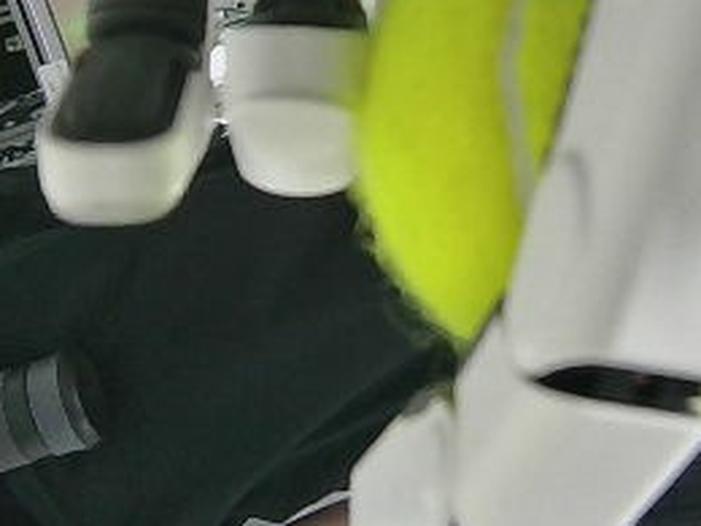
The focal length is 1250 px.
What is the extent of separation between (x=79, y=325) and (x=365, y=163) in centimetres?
93.6

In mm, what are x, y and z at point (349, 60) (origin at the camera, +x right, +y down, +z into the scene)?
(0, -25, 152)

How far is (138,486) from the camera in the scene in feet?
3.463

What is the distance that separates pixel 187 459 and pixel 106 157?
0.910m

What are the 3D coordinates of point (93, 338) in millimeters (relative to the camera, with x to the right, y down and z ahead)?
(-213, 62, 1036)

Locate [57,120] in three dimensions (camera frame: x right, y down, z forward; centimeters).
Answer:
(-4.0, -2.0, 17.1)

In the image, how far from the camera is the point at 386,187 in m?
0.124

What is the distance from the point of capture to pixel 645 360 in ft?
0.310

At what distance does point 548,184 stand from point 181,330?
3.151 ft

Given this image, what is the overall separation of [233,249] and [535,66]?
94.8 centimetres

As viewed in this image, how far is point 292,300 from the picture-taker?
104.7 centimetres

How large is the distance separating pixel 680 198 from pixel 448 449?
55 mm

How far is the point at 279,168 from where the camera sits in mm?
174

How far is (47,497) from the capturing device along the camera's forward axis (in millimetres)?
1057

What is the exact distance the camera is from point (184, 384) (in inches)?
40.99

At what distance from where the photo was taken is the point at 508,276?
0.115m

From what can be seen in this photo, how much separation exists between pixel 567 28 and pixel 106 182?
0.282ft

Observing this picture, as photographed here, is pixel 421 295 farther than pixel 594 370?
Yes

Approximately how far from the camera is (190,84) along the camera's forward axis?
17.7cm
